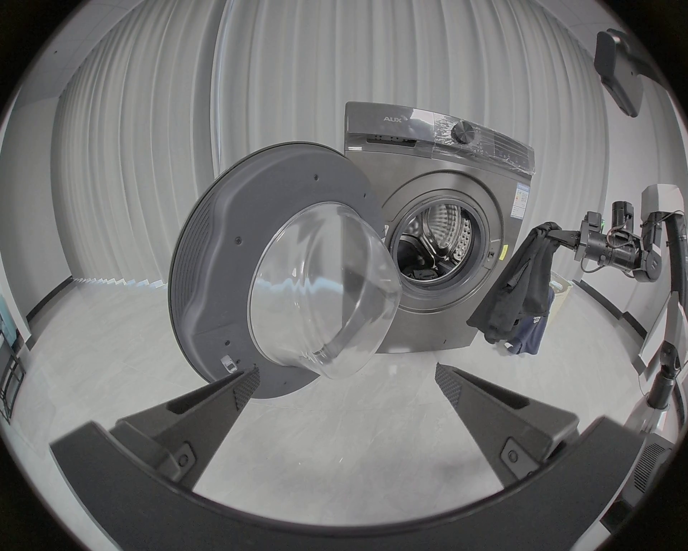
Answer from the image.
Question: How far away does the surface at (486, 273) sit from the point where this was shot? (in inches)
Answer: Approximately 21.5 inches.

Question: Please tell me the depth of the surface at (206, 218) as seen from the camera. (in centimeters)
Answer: It's roughly 15.2 centimeters from the lens.

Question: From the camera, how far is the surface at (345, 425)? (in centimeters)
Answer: Somewhere near 48.3 centimeters.

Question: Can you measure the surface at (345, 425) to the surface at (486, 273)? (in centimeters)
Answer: About 68.1 centimeters, straight-line.

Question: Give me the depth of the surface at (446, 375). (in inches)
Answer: The surface at (446, 375) sits about 3.3 inches away.

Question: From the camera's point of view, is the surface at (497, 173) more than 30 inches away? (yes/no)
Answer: No

